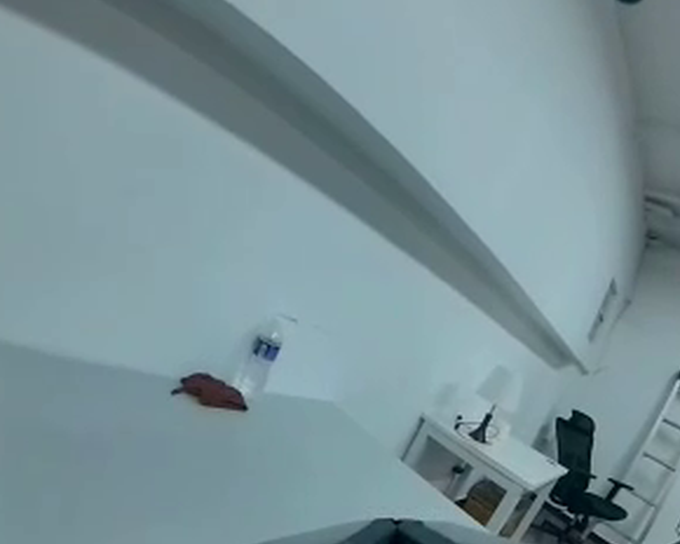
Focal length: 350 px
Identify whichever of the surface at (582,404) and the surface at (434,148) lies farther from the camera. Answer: the surface at (582,404)
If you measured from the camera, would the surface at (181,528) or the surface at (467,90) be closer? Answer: the surface at (181,528)
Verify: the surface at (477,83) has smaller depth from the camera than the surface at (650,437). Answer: yes
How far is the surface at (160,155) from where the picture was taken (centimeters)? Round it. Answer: around 66 cm
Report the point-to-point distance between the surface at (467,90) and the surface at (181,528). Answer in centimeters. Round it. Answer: around 109 cm
